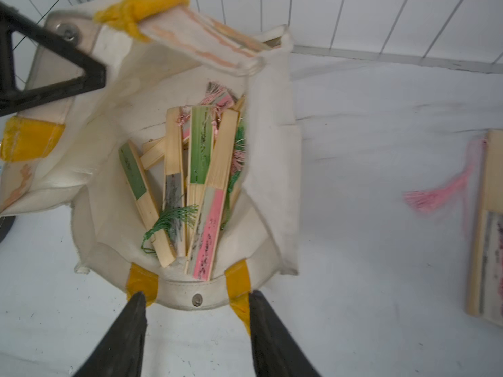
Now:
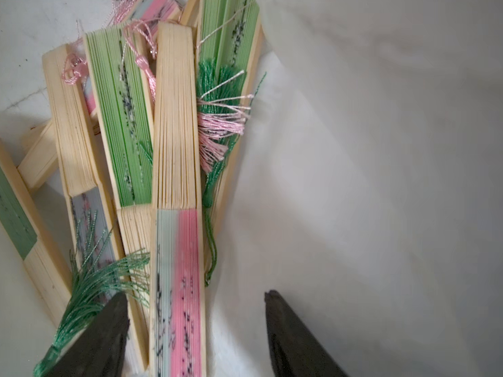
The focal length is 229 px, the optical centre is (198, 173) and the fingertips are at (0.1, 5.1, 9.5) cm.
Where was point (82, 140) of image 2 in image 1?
[178, 151]
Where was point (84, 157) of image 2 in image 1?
[177, 158]
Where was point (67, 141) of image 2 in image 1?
[170, 150]
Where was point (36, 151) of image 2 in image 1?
[151, 152]
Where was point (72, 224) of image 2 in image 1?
[164, 187]
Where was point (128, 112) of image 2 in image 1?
[202, 142]
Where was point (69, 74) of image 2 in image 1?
[178, 121]
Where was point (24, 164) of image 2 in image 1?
[143, 157]
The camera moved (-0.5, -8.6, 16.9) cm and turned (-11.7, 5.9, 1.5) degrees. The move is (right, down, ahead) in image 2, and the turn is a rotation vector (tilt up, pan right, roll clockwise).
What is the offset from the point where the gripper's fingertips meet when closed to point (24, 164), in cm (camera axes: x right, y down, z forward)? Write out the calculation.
In image 1: (143, 157)
Lens distortion: small
Corrected for the turn = (143, 157) rotated by (11.7, -5.9, -1.5) degrees = (114, 109)
Disparity in x = 114 - 24 = 90 px
Pixels from centre = 114 - 198 = -84 px
Depth = (focal length · move right - pixels from centre · move ahead) / disparity = (229 · (-0.5) - (-84) · 16.9) / 90 = (-114.5 - (-1419.6)) / 90 = 1305.1 / 90 = 14.5 cm
Right of the camera = (x - centre x) · depth / focal length = (24 - 198) · 14.5 / 229 = -11.0 cm
Down from the camera = (y - centre y) · depth / focal length = (164 - 173) · 14.5 / 229 = -0.6 cm
Offset = (right, down, depth) - fingertips = (-11.0, -0.6, 14.5) - (0.1, 5.1, 9.5) = (-11.1, -5.7, 5.0) cm
Is that point where the fingertips would close? no
